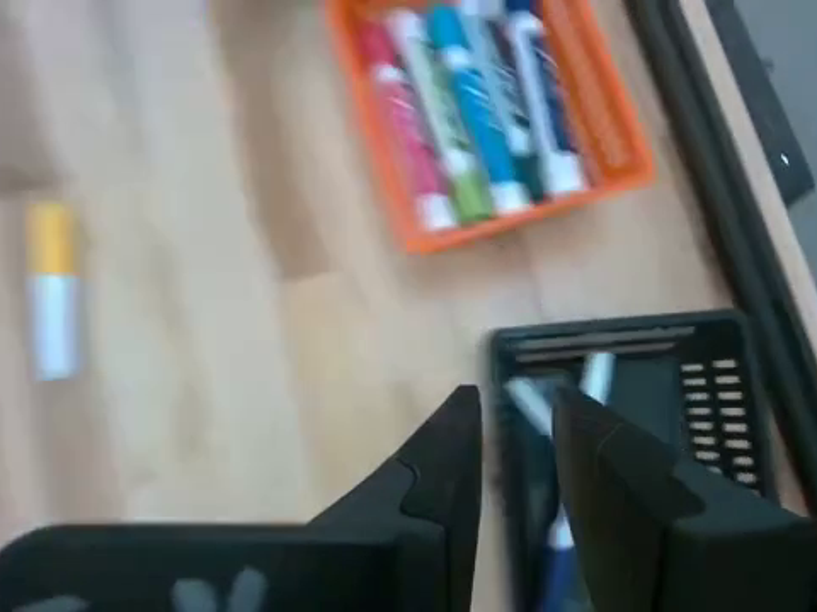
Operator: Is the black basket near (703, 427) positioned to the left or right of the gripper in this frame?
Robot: right
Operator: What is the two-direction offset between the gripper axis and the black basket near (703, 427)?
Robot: The gripper should go 0.102 m right and 0.087 m down.
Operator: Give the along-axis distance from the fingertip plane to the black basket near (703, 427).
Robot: 0.126 m along the approach axis.
